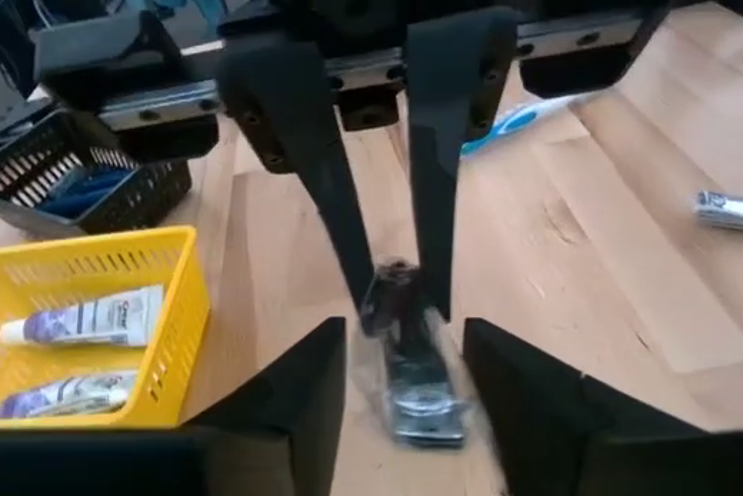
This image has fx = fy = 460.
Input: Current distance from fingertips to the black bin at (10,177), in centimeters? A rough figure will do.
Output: approx 41 cm
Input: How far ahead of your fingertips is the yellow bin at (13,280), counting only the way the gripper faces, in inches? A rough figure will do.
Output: Roughly 6 in.
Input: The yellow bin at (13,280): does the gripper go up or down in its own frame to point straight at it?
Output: Shift down.
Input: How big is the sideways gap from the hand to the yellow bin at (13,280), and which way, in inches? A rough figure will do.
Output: About 9 in left.
